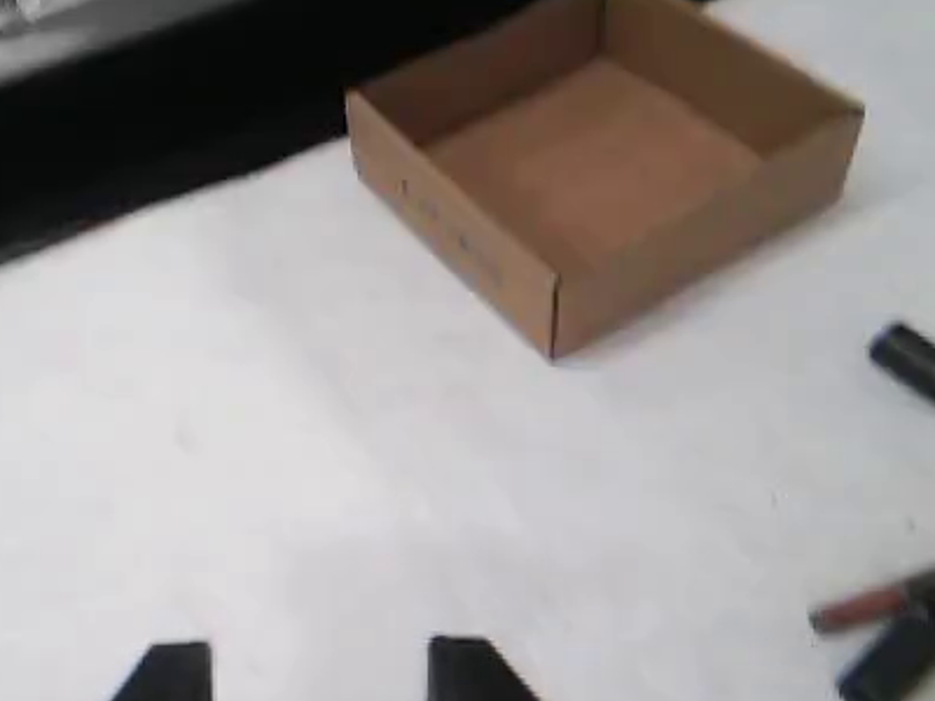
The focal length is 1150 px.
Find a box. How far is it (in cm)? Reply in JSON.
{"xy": [594, 150], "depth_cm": 53.4}
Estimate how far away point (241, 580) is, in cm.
42.9
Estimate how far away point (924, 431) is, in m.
0.42
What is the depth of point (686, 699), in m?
0.38
